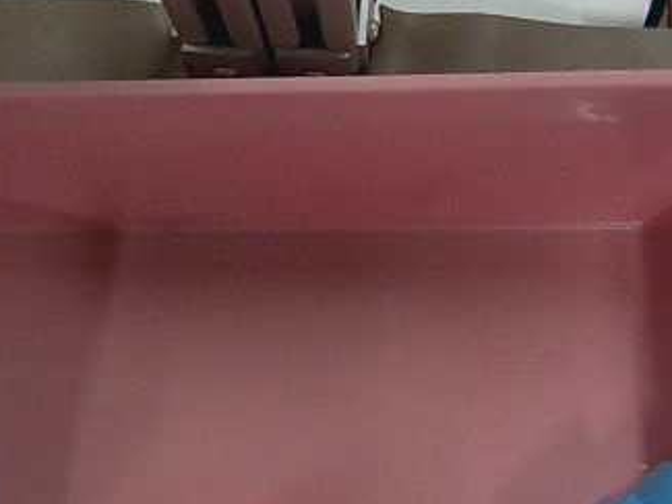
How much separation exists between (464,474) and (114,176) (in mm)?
144

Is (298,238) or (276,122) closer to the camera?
(276,122)

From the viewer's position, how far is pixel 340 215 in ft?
1.050

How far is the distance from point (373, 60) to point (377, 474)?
0.143 meters

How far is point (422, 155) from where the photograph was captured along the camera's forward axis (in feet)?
0.896

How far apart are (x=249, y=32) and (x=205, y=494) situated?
15.2 centimetres

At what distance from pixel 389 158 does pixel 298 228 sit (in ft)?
0.216

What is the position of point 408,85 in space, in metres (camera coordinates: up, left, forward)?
(0.042, -0.018, 0.236)

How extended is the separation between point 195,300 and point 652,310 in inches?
5.98

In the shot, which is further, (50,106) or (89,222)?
(89,222)

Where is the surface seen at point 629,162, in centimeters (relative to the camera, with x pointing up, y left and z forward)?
(2.6, -8.4, 27.3)

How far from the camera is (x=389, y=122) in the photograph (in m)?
0.253

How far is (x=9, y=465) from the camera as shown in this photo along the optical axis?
0.321m

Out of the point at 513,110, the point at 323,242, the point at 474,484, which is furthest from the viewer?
the point at 323,242

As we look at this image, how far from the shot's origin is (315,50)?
32.3cm

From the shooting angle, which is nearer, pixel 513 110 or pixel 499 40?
pixel 513 110

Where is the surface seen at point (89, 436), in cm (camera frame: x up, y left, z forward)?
(-6.1, 8.1, 32.0)

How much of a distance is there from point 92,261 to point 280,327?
7.1cm

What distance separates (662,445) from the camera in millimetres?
306

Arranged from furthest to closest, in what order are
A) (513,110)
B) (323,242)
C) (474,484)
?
(323,242) > (474,484) > (513,110)

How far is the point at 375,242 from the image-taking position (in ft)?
1.083

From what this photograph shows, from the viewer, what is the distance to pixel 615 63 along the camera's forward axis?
1.117 ft

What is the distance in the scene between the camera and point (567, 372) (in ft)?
1.029
